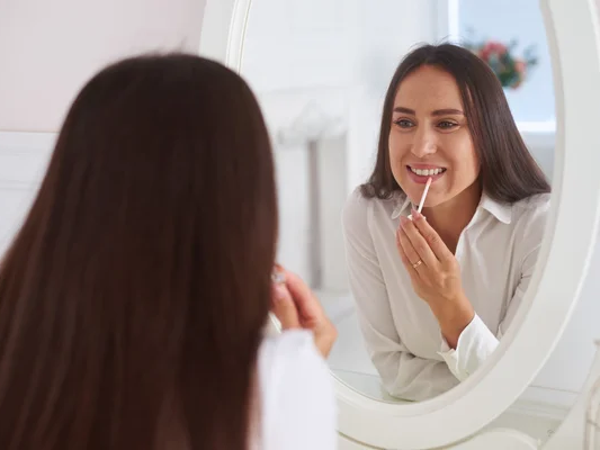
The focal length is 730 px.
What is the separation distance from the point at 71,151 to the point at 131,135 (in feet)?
0.16

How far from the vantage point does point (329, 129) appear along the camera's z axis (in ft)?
2.57

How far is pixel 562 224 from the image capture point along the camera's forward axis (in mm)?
642

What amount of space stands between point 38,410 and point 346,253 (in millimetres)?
384

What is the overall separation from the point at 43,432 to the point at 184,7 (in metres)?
0.68

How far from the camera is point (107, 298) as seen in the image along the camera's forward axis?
494 millimetres

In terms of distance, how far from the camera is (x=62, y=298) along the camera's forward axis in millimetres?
503

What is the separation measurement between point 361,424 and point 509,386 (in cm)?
17

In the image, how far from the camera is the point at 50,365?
1.65 ft

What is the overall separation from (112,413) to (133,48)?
69cm

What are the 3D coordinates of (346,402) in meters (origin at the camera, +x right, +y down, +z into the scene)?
(0.05, 0.19, 0.77)

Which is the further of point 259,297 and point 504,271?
point 504,271

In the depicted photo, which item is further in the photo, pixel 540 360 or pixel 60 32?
pixel 60 32

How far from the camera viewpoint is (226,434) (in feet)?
1.60

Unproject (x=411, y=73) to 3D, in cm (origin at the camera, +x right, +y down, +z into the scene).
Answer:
(11, -15, 71)

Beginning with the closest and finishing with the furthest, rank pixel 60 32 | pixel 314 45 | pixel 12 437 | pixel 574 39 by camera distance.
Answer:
pixel 12 437 < pixel 574 39 < pixel 314 45 < pixel 60 32

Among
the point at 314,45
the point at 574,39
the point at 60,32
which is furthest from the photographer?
the point at 60,32

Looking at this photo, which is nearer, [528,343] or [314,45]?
[528,343]

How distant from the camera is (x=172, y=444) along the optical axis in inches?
18.9

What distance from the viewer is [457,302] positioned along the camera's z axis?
0.71m

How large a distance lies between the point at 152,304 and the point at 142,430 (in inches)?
3.3

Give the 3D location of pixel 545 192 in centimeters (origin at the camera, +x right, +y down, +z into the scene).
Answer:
(22, -3, 66)

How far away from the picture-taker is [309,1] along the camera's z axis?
796mm
